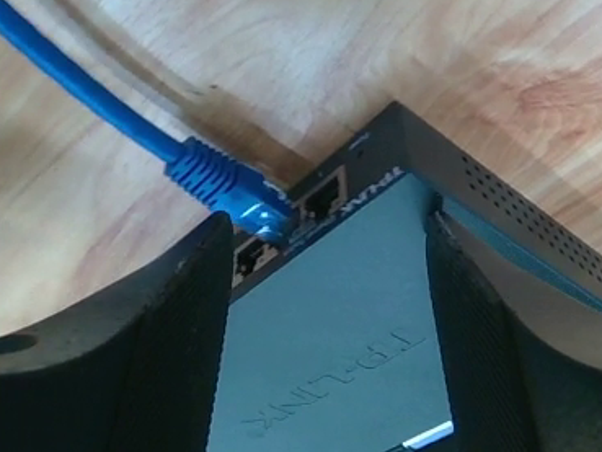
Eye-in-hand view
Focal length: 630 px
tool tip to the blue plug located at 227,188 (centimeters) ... 2.6
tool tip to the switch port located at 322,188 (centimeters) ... 1.4
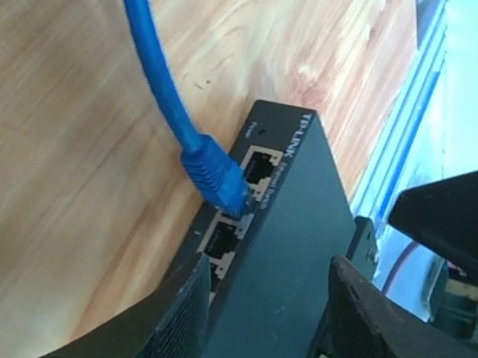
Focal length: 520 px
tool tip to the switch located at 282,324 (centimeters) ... 7.2
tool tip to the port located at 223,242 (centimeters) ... 2.8
